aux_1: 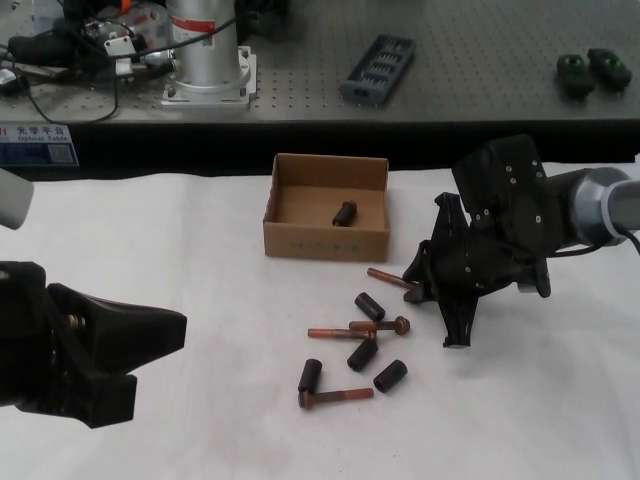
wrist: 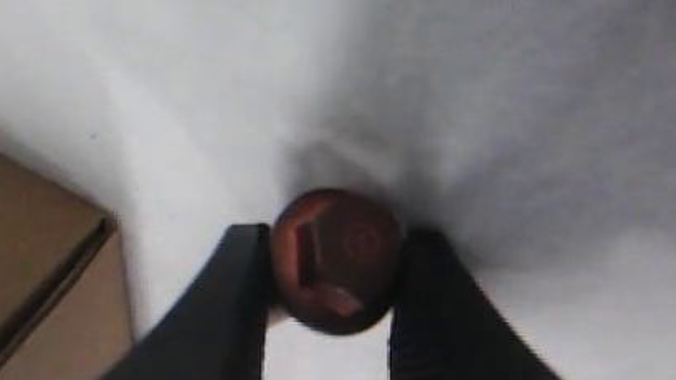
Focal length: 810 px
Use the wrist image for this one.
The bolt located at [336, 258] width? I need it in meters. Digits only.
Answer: 0.017
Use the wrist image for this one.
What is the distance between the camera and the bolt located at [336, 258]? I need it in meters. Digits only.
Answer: 0.107
